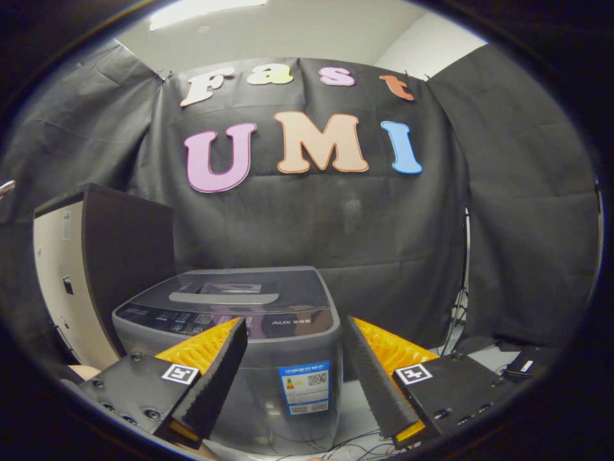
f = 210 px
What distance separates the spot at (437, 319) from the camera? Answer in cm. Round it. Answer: 79 cm
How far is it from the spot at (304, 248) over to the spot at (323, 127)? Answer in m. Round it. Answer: 0.51 m
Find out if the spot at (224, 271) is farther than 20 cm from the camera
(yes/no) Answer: yes
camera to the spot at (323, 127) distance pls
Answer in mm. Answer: 688 mm
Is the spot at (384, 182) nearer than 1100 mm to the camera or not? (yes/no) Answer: yes
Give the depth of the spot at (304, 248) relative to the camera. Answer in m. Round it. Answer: 0.68 m
